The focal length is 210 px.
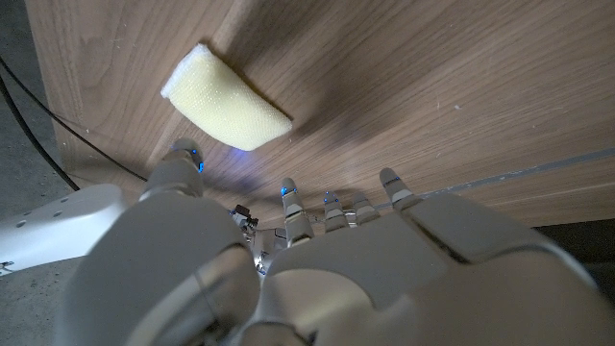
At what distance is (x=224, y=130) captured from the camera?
0.21 m

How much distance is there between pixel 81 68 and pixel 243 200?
0.979 feet

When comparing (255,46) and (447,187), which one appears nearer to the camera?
(255,46)

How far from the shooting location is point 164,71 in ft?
0.62

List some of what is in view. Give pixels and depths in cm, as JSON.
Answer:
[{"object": "sponge", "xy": [226, 99], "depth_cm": 18.2}]

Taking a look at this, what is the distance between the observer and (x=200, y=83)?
0.17 metres

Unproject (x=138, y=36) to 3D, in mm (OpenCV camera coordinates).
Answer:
(-125, -100, 163)

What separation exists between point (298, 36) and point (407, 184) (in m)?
0.26

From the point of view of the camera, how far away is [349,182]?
342 mm

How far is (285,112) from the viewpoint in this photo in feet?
0.72

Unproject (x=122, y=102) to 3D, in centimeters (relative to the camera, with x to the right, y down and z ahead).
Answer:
(-19.1, -7.4, 22.6)

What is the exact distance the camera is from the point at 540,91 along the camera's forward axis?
0.580 ft

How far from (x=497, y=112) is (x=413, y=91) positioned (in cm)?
8.6

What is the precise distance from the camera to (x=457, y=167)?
11.03 inches

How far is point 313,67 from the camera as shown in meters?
0.17

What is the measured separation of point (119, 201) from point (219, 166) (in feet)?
0.41

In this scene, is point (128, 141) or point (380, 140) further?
point (128, 141)

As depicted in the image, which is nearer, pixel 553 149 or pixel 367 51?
pixel 367 51
